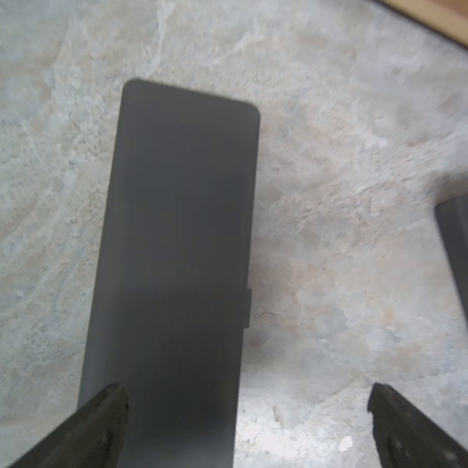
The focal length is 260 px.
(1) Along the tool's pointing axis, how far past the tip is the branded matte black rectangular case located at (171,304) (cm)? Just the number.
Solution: 3.2
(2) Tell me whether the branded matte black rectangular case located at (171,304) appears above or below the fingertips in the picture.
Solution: above
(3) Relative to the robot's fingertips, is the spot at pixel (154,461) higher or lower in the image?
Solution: lower
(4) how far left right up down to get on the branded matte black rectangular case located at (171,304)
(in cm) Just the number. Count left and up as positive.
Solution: 3.6, 1.1
